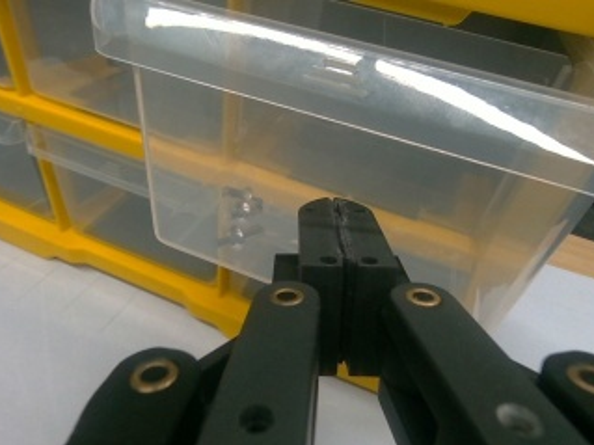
I need to know if the spot at (82, 228) is closer than 0.1 m to the camera. Return a boolean.
false
Please give distance of the spot at (12, 364) from the spot at (82, 228). In meters, please.
0.09 m
Distance, the spot at (349, 386) to the spot at (362, 123), in meters?
0.20 m
Could you work out the distance between the spot at (185, 282) and the spot at (207, 388), in meters?
0.20 m
What is the depth value of the spot at (12, 364), in meters?
0.22 m
Quick one: depth of the spot at (185, 282), in meters?
0.25 m
